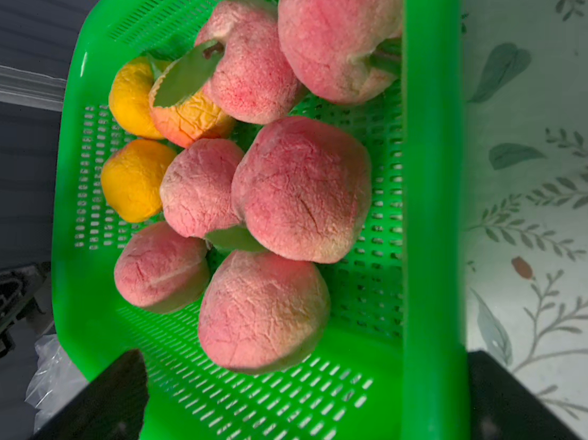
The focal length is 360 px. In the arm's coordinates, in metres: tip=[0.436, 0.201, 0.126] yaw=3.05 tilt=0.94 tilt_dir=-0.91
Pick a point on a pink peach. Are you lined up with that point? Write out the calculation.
Pink peach: pixel (263, 311)
Where the gripper would land if it went straight down: (465, 308)
Offset right in the image ≈ -0.062 m
Offset up in the image ≈ 0.000 m
Image right, in the arm's axes = (cos(yaw), sin(yaw)) = (cos(3.05), sin(3.05)) = (-0.996, 0.091)
Image up, in the arm's axes = (-sin(yaw), cos(yaw)) = (-0.091, -0.996)
Move = offset right × image right + offset up × image up = -0.062 × (-0.996, 0.091) + 0.000 × (-0.091, -0.996) = (0.062, -0.006) m
New position = tip + move = (0.436, 0.201) + (0.062, -0.006) = (0.498, 0.195) m
Distance to move = √(0.062² + (-0.006)²) = 0.062 m
Lined up (within 0.02 m)? 0.062 ≥ 0.02, so no
